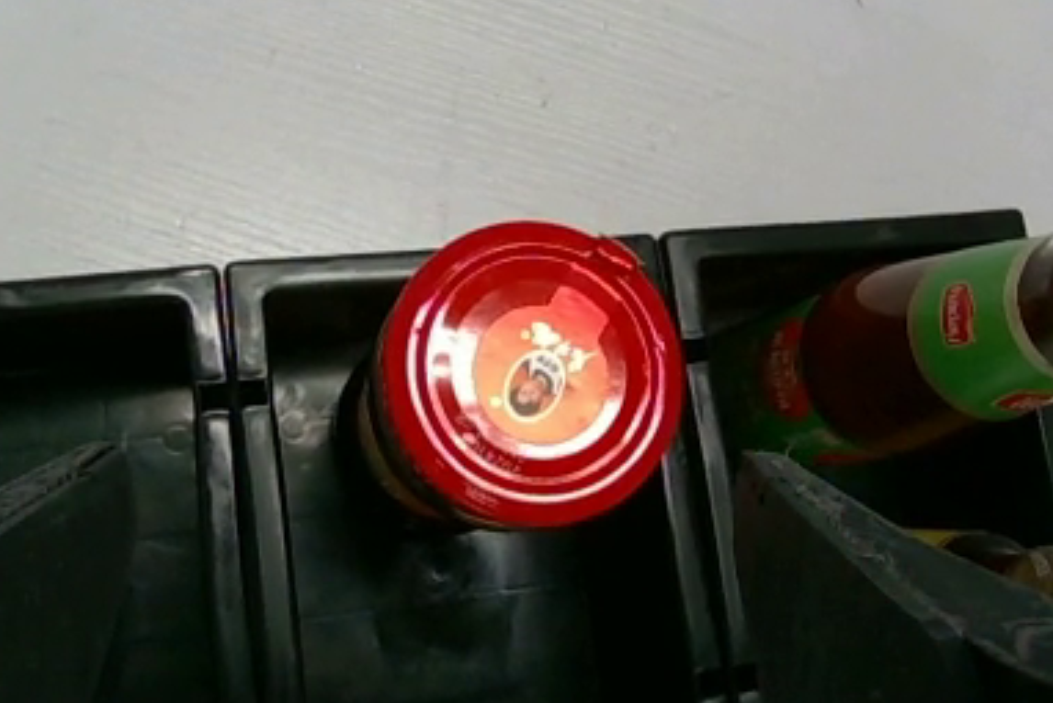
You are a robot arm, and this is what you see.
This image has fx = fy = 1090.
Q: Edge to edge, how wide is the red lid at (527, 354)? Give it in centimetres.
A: 6.6 centimetres
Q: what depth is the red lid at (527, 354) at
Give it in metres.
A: 0.229 metres
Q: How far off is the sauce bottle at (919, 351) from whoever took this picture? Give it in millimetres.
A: 256 millimetres
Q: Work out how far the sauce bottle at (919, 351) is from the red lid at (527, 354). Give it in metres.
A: 0.098 metres
